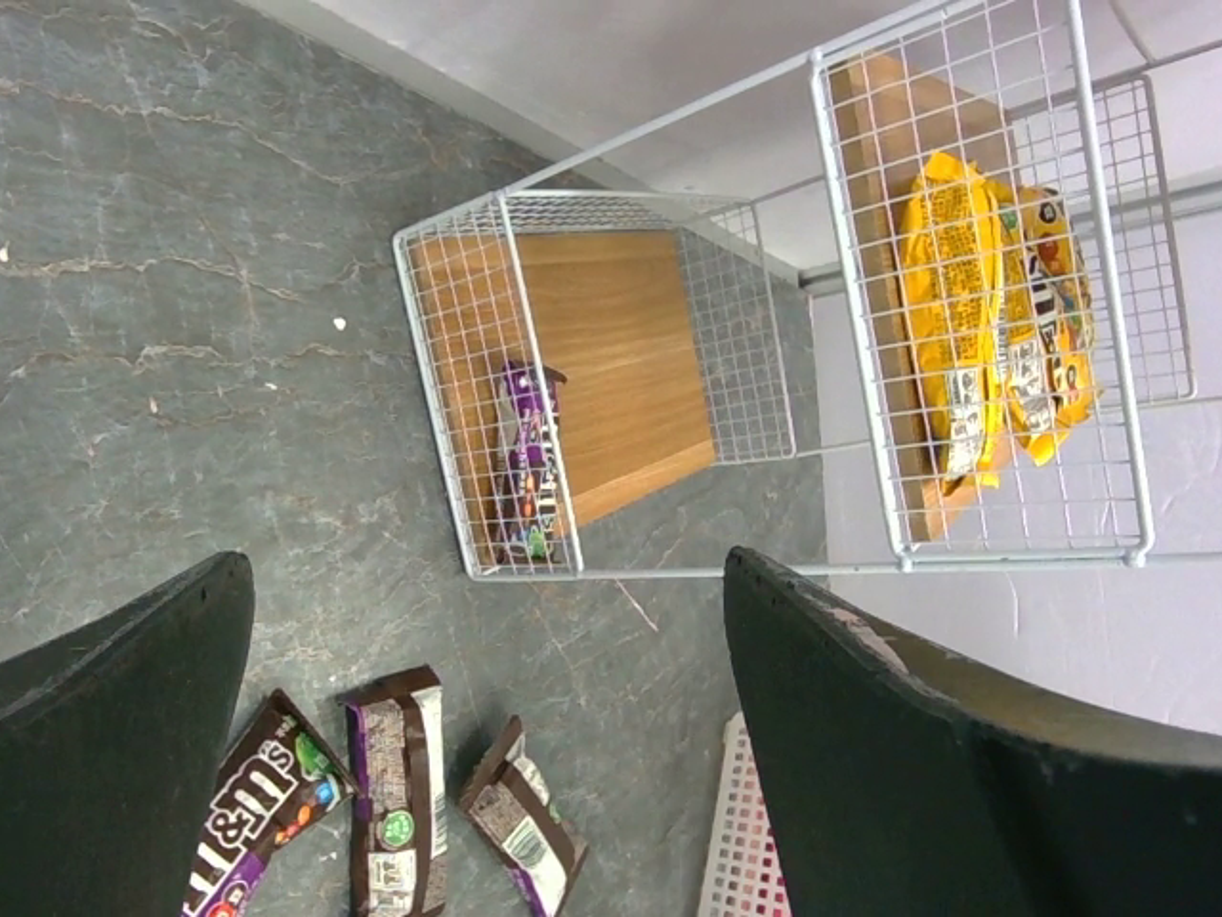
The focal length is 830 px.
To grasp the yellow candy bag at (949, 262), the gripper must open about 3.4 cm.
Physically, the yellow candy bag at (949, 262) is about 11.9 cm in length.
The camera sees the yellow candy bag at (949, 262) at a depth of 28.7 cm.
